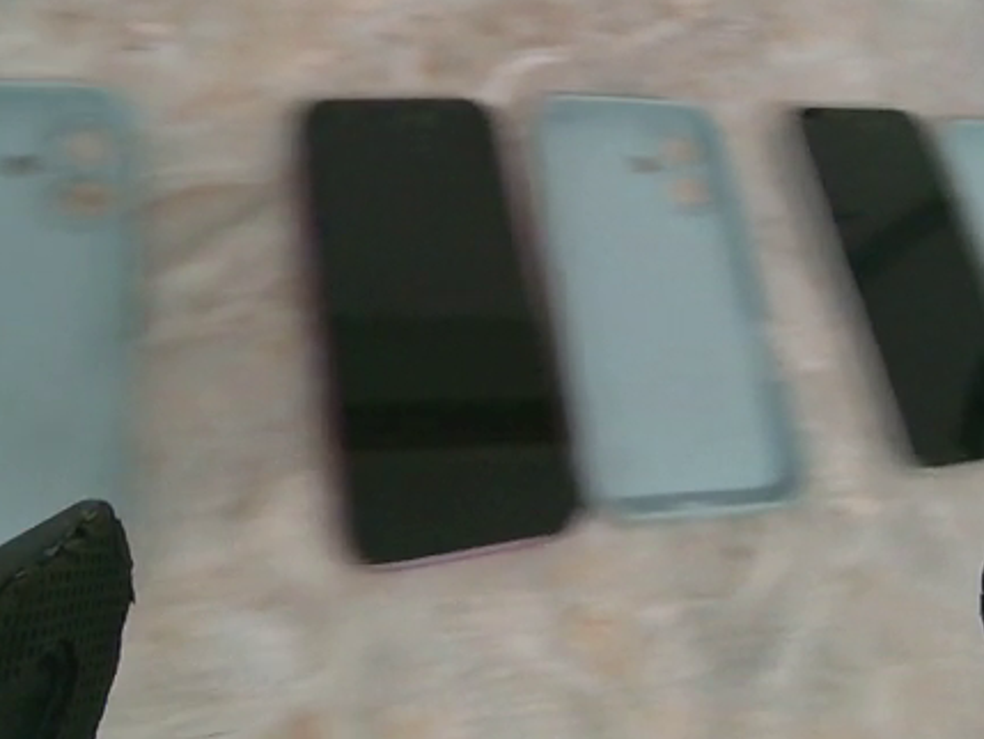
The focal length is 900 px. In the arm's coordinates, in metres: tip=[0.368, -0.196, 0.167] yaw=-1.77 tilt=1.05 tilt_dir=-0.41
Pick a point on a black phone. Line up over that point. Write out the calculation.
Black phone: pixel (436, 327)
Spot straight below the gripper: (339, 671)
Error right in the image ≈ 0.017 m
Error up in the image ≈ 0.093 m
Image right, in the arm's axes = (cos(yaw), sin(yaw)) = (cos(-1.77), sin(-1.77)) = (-0.198, -0.980)
Image up, in the arm's axes = (-sin(yaw), cos(yaw)) = (0.980, -0.198)
Move = error right * image right + error up * image up = 0.017 * (-0.198, -0.980) + 0.093 * (0.980, -0.198) = (0.088, -0.035) m
Target = tip + move = (0.368, -0.196) + (0.088, -0.035) = (0.456, -0.231) m
Length of the move = sqrt(0.088^2 + (-0.035)^2) = 0.095 m
Lined up to begin with (within 0.02 m)? 0.095 >= 0.02, so no
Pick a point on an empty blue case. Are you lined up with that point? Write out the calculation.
Empty blue case: pixel (664, 304)
Spot straight below the gripper: (339, 671)
Error right in the image ≈ 0.095 m
Error up in the image ≈ 0.115 m
Image right, in the arm's axes = (cos(yaw), sin(yaw)) = (cos(-1.77), sin(-1.77)) = (-0.198, -0.980)
Image up, in the arm's axes = (-sin(yaw), cos(yaw)) = (0.980, -0.198)
Move = error right * image right + error up * image up = 0.095 * (-0.198, -0.980) + 0.115 * (0.980, -0.198) = (0.094, -0.116) m
Target = tip + move = (0.368, -0.196) + (0.094, -0.116) = (0.462, -0.312) m
Length of the move = sqrt(0.094^2 + (-0.116)^2) = 0.149 m
Lined up (within 0.02 m)? 0.149 >= 0.02, so no
